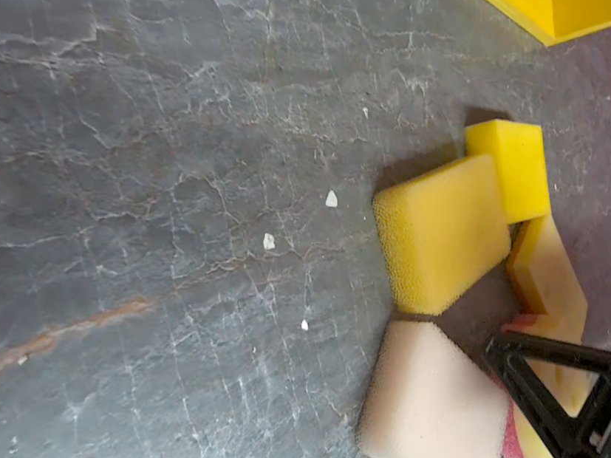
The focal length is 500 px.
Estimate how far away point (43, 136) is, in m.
0.168
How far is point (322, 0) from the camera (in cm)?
27.5
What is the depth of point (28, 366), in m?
0.159
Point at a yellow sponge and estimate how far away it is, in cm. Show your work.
Pixel: (442, 224)
Opposite edges: (430, 172), (459, 296)
Span in pixels = sqrt((459 - 430)**2 + (296 - 172)**2) = 127 px
True span ~ 7.2 cm
Depth = focal length * true span / span in pixels = 500 * 7.2 / 127 = 28.3 cm
